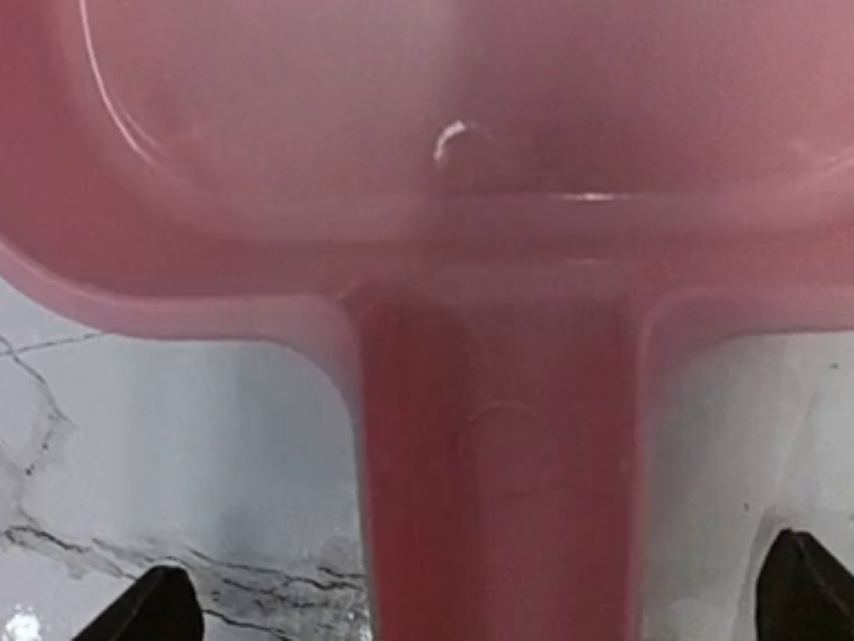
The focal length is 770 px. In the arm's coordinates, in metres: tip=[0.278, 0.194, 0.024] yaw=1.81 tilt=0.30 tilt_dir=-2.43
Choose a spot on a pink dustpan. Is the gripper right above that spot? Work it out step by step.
Pink dustpan: pixel (492, 50)
Spot straight below the gripper: (455, 610)
Gap right in the image: about 0.003 m
Gap up in the image: about 0.072 m
Image right, in the arm's axes = (cos(yaw), sin(yaw)) = (cos(1.81), sin(1.81)) = (-0.237, 0.972)
Image up, in the arm's axes = (-sin(yaw), cos(yaw)) = (-0.972, -0.237)
Move = gap right * image right + gap up * image up = 0.003 * (-0.237, 0.972) + 0.072 * (-0.972, -0.237) = (-0.071, -0.014) m
New position = tip + move = (0.278, 0.194) + (-0.071, -0.014) = (0.207, 0.180) m
Distance to move = sqrt((-0.071)^2 + (-0.014)^2) = 0.072 m
Lined up (within 0.02 m)? 0.072 >= 0.02, so no
